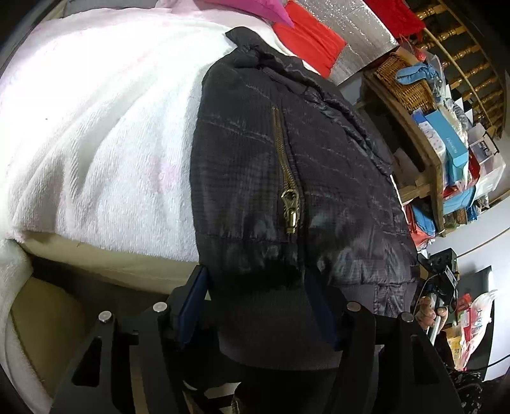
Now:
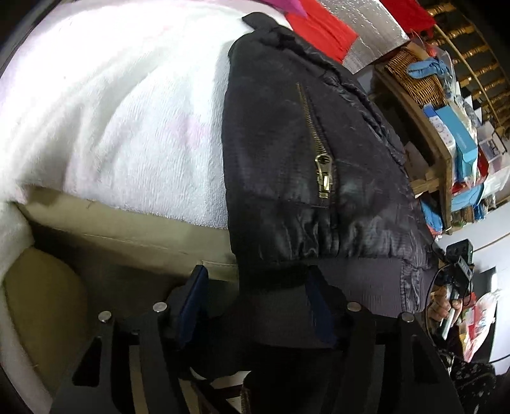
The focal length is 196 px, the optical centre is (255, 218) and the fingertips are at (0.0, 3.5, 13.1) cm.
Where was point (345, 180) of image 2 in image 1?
[314, 213]
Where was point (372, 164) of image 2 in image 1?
[346, 191]
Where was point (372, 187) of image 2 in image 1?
[343, 217]
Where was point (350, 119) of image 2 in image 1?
[328, 140]
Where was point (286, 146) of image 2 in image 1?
[253, 184]
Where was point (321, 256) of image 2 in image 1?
[290, 288]
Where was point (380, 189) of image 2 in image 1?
[352, 218]
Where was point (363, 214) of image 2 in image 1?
[332, 246]
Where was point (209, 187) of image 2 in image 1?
[182, 227]
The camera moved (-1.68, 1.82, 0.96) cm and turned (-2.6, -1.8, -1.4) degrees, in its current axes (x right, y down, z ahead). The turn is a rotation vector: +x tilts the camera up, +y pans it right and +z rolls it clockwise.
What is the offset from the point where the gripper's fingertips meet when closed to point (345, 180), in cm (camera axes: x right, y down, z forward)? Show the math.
In image 1: (314, 213)
Lens distortion: too large to triangulate
Depth by eye ≈ 12.5 cm
Right of the camera ≈ 6.4 cm
Down from the camera ≈ -2.7 cm
Offset = (right, down, depth) - fingertips = (6.4, -2.7, 12.5) - (0.0, 3.5, 13.1) = (6.4, -6.2, -0.6) cm
Between the fingers? no
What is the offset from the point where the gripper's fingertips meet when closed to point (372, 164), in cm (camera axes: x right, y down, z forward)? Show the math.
In image 1: (346, 191)
Lens distortion: too large to triangulate
Depth by eye ≈ 16.0 cm
Right of the camera ≈ 11.4 cm
Down from the camera ≈ -5.2 cm
Offset = (right, down, depth) - fingertips = (11.4, -5.2, 16.0) - (0.0, 3.5, 13.1) = (11.4, -8.7, 2.9) cm
Between the fingers? no
